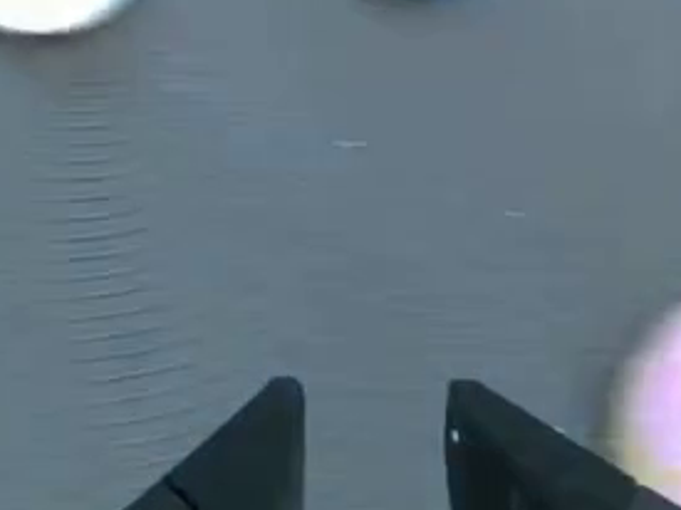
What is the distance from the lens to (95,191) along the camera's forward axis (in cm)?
21.1

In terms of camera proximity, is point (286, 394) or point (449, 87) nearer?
point (286, 394)

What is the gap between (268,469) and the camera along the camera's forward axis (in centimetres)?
7.7

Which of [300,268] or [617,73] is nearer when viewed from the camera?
[300,268]

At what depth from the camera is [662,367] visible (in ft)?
0.584

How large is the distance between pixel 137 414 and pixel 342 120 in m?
0.097

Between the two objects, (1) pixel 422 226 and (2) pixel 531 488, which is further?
(1) pixel 422 226

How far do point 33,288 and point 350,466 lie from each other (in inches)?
3.55

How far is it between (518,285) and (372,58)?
77mm

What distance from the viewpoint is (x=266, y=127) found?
0.730 feet

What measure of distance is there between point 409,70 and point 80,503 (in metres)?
0.145

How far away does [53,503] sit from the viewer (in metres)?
0.179

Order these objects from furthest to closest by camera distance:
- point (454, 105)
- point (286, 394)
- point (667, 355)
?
point (454, 105) > point (667, 355) > point (286, 394)

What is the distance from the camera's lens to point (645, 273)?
0.213 meters

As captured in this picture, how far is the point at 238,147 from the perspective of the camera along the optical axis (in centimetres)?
21.9

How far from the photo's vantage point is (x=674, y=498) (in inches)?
6.36

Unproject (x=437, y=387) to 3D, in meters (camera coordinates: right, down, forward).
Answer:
(0.023, 0.032, 0.198)

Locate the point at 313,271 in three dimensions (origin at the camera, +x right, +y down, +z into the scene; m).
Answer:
(-0.007, 0.004, 0.207)

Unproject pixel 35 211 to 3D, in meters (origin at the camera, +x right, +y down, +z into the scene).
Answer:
(-0.079, -0.011, 0.208)

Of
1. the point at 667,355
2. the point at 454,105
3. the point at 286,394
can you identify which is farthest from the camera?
the point at 454,105

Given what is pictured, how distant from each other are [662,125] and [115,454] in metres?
0.172

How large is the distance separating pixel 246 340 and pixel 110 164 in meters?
0.061

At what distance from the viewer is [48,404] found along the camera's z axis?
0.188 meters
